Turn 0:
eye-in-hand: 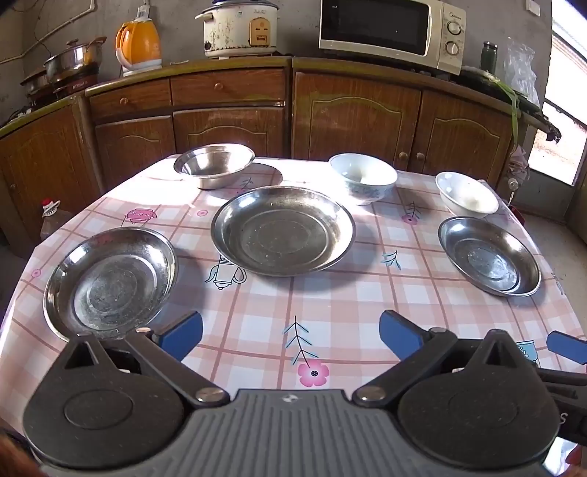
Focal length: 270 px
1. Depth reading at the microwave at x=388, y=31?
About 58.5 cm.
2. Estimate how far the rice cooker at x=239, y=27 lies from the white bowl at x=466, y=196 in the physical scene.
About 85.1 cm.
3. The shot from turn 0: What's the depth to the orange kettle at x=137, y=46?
About 67.7 cm.
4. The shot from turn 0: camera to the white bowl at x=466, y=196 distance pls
About 52.5 cm.
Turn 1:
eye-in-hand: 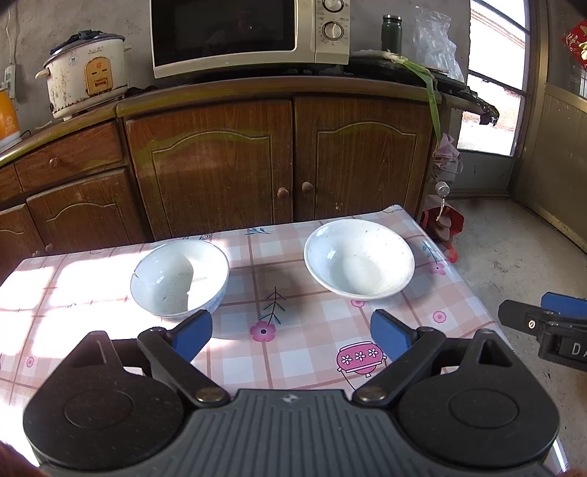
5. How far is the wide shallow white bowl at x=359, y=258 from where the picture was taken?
About 41.3 cm.
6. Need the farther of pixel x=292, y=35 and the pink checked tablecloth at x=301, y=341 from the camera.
Pixel x=292, y=35.
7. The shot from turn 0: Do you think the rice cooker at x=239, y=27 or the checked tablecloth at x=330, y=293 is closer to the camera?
The checked tablecloth.
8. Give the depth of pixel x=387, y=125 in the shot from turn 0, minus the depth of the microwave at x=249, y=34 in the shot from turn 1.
26.0 cm.
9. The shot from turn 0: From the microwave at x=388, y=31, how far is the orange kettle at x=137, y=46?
About 87.3 cm.
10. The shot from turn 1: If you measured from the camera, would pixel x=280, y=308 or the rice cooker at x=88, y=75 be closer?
Pixel x=280, y=308.
